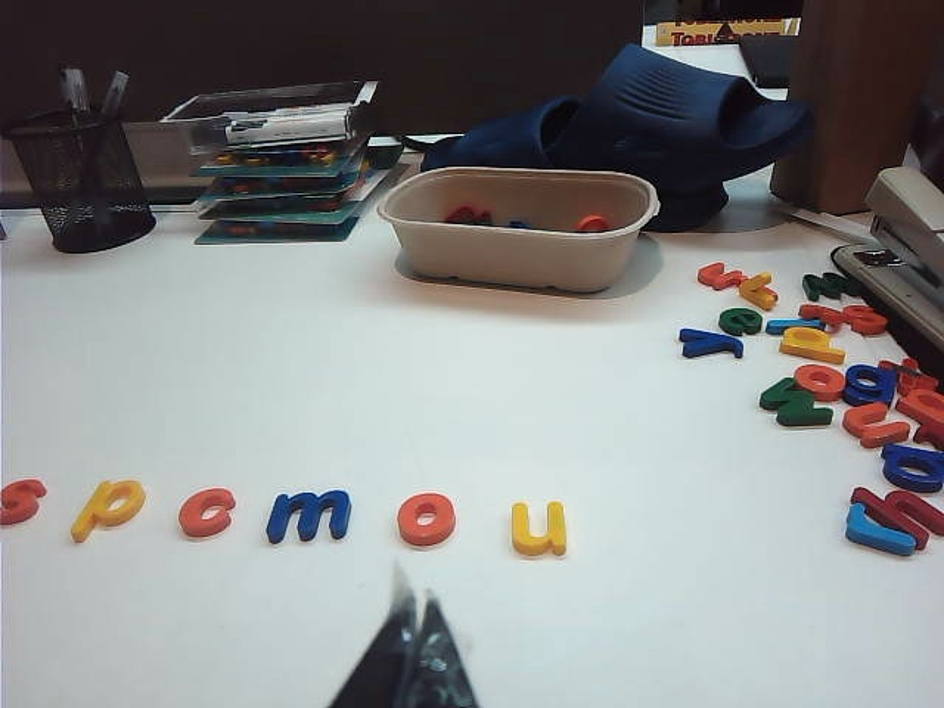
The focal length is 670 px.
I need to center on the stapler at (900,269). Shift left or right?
right
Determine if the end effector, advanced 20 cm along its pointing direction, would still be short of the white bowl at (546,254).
yep
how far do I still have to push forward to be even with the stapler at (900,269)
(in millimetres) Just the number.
323
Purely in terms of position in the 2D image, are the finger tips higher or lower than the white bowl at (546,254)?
lower
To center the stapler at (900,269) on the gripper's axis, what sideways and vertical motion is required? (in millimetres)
260 to the right and 91 down
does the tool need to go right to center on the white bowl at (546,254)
yep
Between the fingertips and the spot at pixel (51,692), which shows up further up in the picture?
the fingertips
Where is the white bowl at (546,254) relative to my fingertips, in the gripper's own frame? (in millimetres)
44 to the right, 86 down and 330 forward
